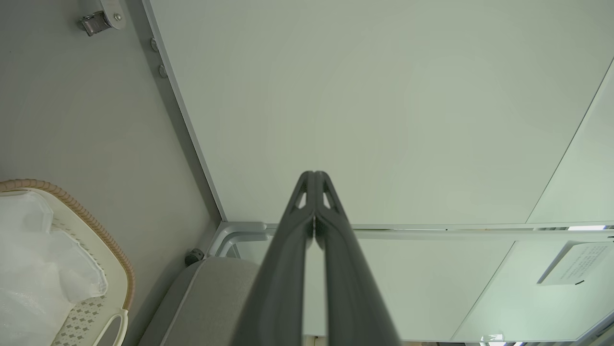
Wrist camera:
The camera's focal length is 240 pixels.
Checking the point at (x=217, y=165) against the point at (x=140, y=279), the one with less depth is the point at (x=140, y=279).
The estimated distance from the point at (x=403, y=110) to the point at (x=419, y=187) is 286 mm.
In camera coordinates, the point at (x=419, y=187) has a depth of 771 mm.
